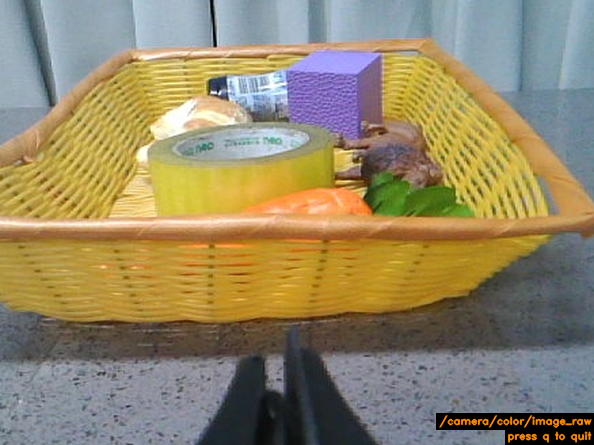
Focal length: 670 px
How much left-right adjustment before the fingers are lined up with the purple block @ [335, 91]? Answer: Right by 1.8 inches.
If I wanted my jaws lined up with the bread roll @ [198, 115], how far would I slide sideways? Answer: Left by 2.2 inches.
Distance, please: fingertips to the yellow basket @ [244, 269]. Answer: Approx. 6.4 inches.
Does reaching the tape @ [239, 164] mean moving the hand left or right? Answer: Left.
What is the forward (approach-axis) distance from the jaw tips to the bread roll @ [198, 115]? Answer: Approx. 14.9 inches.
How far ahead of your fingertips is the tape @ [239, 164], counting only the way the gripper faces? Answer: Approx. 9.3 inches.
